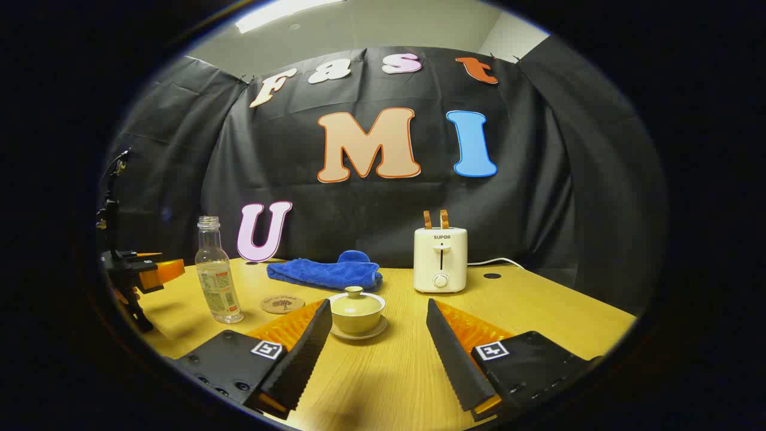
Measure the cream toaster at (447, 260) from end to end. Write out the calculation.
Real size ≈ 12.6 cm
Opposite edges: (413, 260), (467, 260)
Size in pixels = 467 - 413 = 54 px
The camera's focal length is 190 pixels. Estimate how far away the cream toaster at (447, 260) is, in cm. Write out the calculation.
Distance from the camera = focal length · real size / size in pixels = 190 · 12.6 / 54 = 44.3 cm
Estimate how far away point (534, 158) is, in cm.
54.3
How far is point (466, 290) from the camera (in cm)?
42.5
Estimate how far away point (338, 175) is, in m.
0.702
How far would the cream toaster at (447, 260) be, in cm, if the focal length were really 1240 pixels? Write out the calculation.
Distance from the camera = focal length · real size / size in pixels = 1240 · 12.6 / 54 = 289.3 cm
